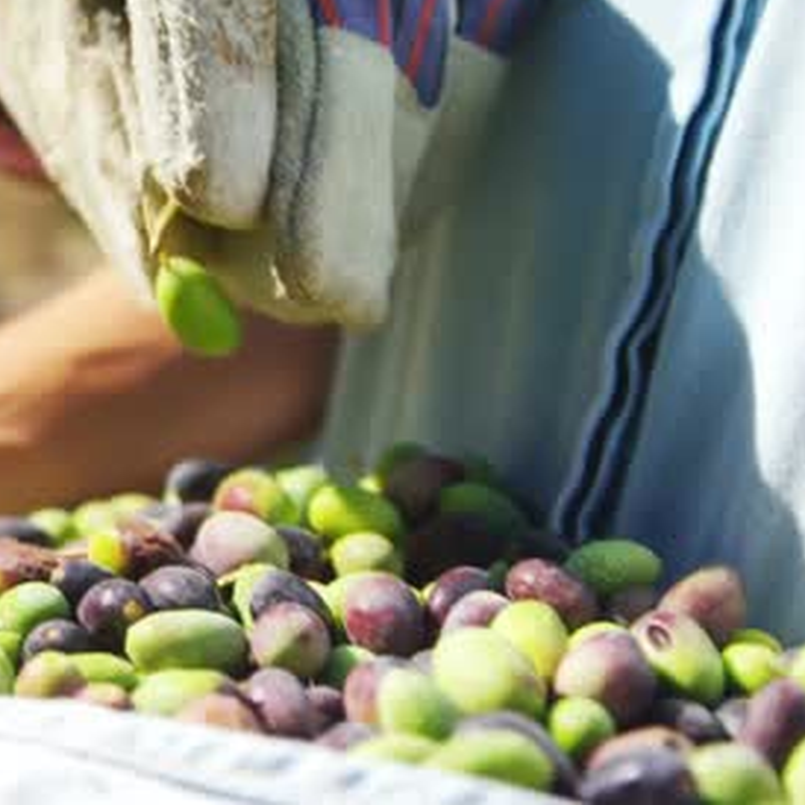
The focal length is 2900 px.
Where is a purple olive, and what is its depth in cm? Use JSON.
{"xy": [609, 674], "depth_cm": 56.7}
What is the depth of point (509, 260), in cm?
72.0
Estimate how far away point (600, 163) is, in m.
0.694
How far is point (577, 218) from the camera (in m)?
0.698
